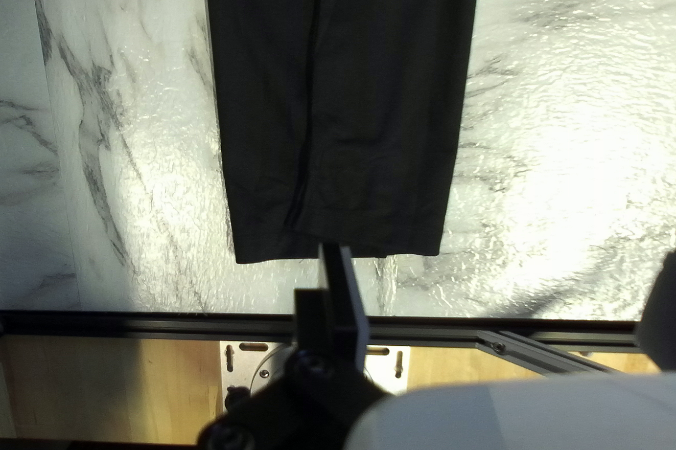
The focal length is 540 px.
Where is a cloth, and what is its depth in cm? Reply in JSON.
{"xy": [342, 61], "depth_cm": 43.3}
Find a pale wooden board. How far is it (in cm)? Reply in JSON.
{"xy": [111, 390], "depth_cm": 57.4}
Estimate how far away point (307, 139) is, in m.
0.456
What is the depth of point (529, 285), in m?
0.488
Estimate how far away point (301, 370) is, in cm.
10.7
